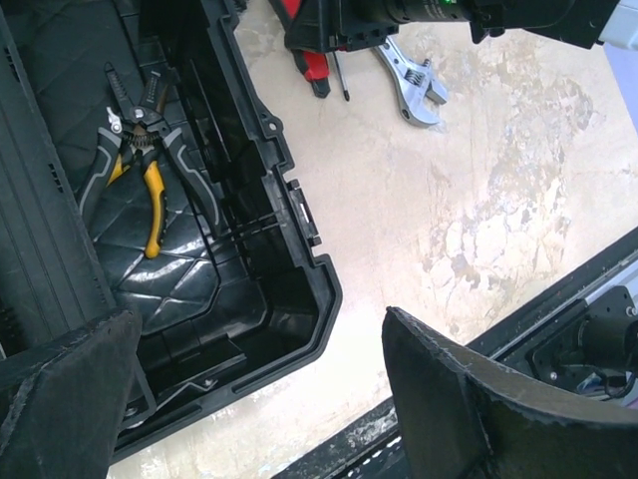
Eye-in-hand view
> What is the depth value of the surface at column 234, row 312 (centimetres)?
About 39.7 centimetres
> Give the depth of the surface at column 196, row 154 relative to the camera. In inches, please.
About 15.6 inches
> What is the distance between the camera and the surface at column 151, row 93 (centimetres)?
About 36.7 centimetres
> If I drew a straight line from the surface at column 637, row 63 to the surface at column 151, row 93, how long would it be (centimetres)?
About 68.1 centimetres
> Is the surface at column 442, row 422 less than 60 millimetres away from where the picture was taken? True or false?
False
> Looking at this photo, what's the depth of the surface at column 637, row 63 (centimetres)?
About 65.2 centimetres
